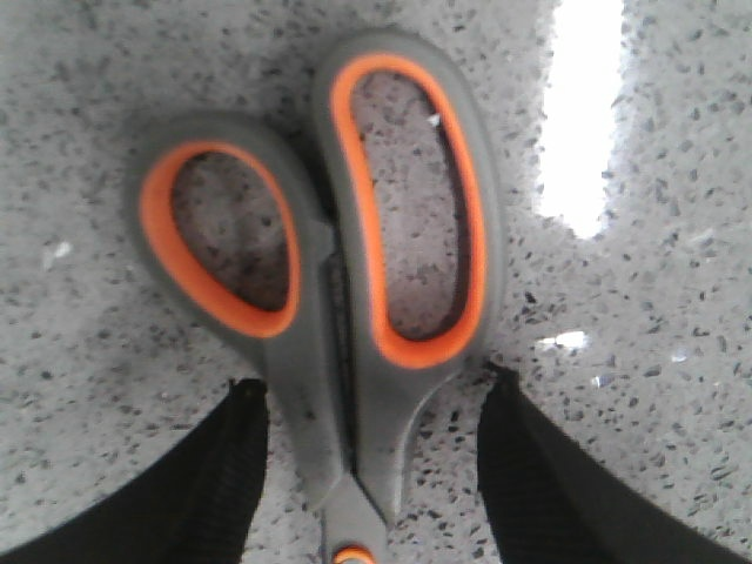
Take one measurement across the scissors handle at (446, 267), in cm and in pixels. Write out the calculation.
Actual span ≈ 3.2 cm
Edges: (349, 280), (503, 261)
Span in pixels = √((503 - 349)² + (280 - 261)²) = 155 px
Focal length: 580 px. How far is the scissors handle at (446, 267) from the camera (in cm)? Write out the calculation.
Distance from the camera = focal length · actual span / span in pixels = 580 · 3.2 / 155 = 12.0 cm
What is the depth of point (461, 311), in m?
0.13
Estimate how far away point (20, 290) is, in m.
0.14
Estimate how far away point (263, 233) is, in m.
0.13
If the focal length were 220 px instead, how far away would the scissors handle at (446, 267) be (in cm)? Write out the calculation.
Distance from the camera = focal length · actual span / span in pixels = 220 · 3.2 / 155 = 4.5 cm
